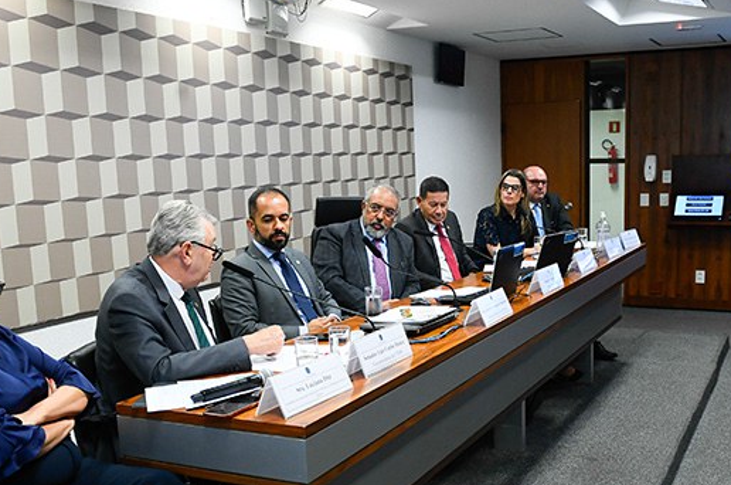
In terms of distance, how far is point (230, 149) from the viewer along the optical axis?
185 inches

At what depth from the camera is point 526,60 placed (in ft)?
26.2

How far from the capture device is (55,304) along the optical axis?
3.76 m

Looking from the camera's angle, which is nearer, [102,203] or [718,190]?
[102,203]

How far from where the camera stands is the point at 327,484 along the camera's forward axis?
2.14 meters

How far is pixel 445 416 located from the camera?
2.83m

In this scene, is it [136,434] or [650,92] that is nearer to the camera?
[136,434]

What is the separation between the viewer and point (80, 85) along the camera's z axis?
385 cm

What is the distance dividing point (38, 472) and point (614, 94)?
752 cm

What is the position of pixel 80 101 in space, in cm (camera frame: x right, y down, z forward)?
(-124, -61, 385)

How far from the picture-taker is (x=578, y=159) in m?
7.77

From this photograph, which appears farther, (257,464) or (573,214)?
(573,214)

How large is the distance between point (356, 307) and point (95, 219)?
1.24 m

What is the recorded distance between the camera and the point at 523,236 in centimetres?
519

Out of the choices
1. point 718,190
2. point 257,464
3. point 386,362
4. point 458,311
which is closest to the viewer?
point 257,464

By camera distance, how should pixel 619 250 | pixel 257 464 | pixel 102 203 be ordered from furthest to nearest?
pixel 619 250 → pixel 102 203 → pixel 257 464

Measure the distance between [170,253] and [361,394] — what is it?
0.74 metres

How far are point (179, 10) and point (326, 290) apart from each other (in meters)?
1.67

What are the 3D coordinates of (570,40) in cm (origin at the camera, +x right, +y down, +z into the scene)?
(168, -165, 680)

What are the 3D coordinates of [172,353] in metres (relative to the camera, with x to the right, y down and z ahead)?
(-0.55, 0.32, 2.44)

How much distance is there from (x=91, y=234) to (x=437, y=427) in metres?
1.97

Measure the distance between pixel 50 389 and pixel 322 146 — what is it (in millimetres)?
3409

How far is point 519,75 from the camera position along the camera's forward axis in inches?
317
